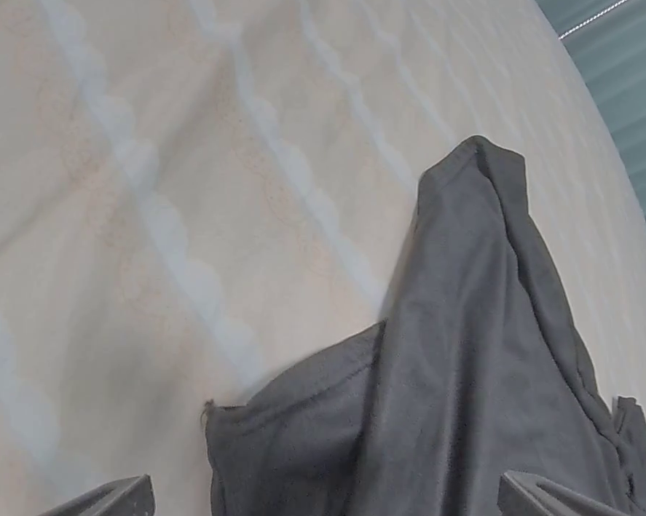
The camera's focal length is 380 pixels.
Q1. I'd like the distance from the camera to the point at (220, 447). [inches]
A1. 4.7in.

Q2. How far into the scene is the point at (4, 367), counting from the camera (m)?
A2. 0.095m.

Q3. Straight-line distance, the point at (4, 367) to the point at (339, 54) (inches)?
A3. 9.8in.

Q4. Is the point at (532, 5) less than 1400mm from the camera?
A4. Yes.

